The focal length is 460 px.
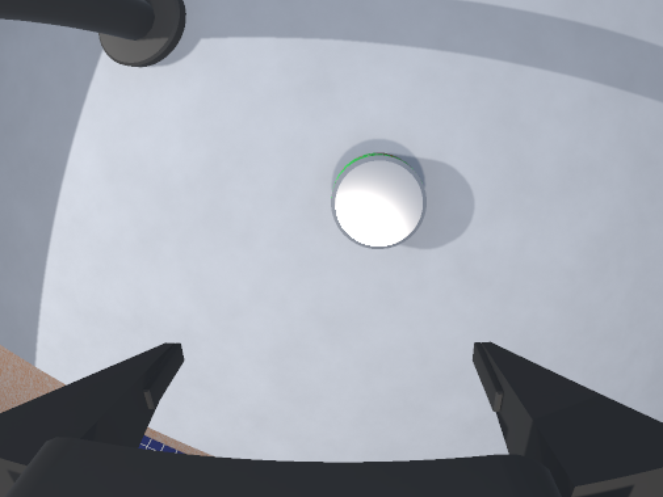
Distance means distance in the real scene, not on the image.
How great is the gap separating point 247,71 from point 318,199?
0.460ft

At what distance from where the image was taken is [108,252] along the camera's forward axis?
18.18 inches

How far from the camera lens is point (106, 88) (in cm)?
41.0

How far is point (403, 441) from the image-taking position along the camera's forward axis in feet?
1.686

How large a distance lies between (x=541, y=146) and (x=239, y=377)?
405mm

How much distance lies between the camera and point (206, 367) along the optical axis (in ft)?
1.629

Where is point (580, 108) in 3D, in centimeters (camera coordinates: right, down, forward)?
(24.4, -14.1, 39.0)

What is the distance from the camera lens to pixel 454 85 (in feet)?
1.292

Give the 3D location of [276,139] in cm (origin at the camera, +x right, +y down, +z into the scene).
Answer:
(-5.2, -10.2, 41.8)

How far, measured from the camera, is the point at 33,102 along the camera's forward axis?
1.367 ft

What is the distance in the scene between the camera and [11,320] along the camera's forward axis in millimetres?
499

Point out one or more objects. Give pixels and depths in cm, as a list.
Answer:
- can [378,201]: 39.5 cm

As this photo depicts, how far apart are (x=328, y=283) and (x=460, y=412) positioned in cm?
22.2

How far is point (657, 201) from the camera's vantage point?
1.347 ft
